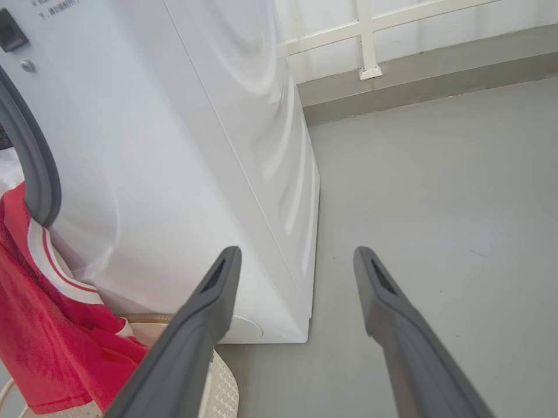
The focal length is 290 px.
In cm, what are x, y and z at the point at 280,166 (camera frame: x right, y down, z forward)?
(0.1, -6.0, 41.9)

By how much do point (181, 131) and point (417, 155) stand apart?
66.9cm

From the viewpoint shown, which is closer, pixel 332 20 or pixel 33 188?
pixel 33 188

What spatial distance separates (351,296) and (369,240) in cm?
13.6

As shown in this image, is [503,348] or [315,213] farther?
[315,213]

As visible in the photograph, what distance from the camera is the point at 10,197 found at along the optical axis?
1.020 ft

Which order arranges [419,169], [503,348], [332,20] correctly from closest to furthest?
[503,348] → [419,169] → [332,20]

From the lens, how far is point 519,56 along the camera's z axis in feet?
2.623

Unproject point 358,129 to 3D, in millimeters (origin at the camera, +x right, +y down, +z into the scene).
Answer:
(248, -247, 907)

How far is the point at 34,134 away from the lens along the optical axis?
0.249 meters

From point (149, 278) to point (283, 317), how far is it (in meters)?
0.174

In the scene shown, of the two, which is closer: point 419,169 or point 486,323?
point 486,323

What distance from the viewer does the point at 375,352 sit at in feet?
1.323

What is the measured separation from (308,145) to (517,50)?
0.730 metres

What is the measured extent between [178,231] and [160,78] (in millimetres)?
139

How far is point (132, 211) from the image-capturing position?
267 mm

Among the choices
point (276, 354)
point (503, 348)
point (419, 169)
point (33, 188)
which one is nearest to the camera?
point (33, 188)

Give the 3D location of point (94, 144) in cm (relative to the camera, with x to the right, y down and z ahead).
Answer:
(-14.5, -5.0, 23.1)

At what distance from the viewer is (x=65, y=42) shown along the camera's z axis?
0.178 metres

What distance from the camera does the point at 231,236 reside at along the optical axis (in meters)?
0.273

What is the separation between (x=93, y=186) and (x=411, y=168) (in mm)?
658

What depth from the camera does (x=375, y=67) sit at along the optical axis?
979mm

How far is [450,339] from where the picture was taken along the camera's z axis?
1.260 ft
